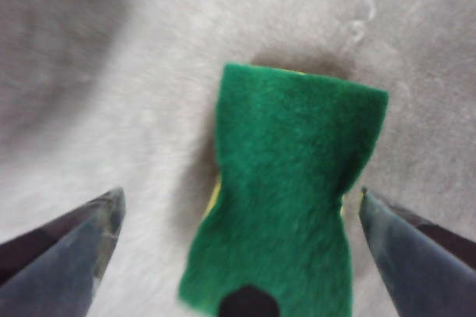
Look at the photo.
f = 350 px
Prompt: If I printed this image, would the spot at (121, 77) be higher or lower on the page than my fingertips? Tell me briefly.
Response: In the image, the spot at (121, 77) appears higher than the fingertips.

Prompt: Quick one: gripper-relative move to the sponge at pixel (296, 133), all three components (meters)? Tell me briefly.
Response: Move 0.020m right, 0.023m up and 0.008m forward.

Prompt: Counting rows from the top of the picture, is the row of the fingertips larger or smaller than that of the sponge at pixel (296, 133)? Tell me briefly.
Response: The row number is larger for the fingertips.

